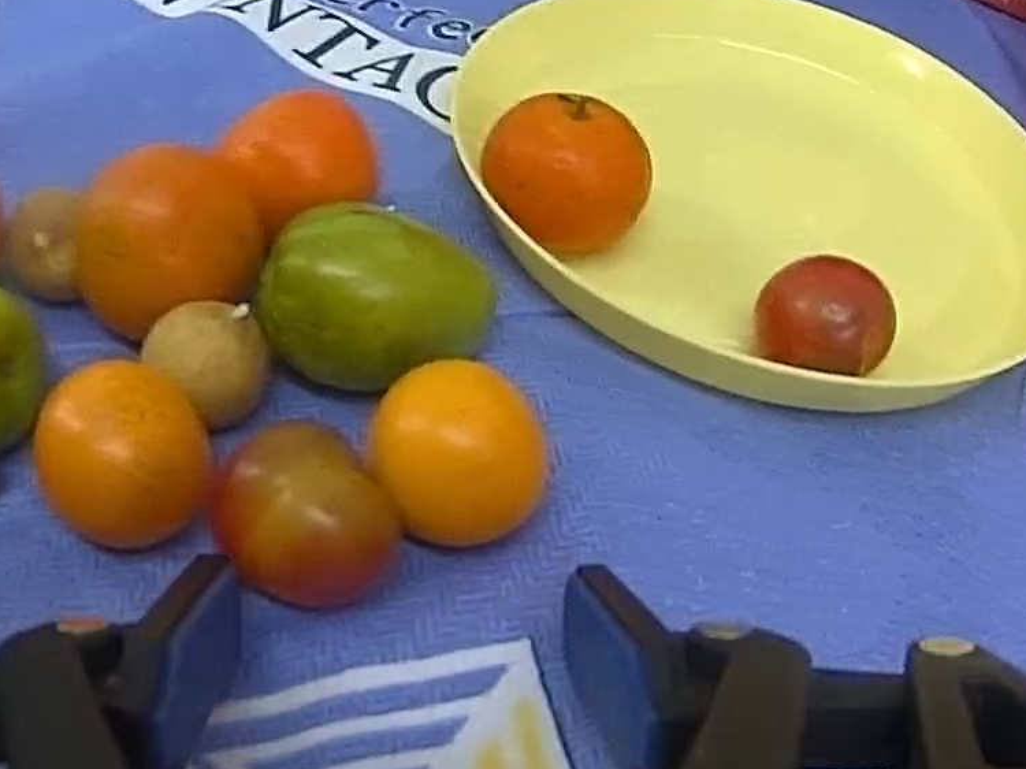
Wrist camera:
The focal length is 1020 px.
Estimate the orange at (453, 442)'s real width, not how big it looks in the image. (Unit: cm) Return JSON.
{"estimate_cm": 2.8}

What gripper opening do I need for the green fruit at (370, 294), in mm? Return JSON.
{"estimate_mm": 47}

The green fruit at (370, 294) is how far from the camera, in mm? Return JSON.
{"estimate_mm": 196}

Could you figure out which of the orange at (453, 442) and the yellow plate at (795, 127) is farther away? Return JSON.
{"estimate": "yellow plate"}

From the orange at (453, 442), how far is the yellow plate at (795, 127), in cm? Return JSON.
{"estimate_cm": 19.3}

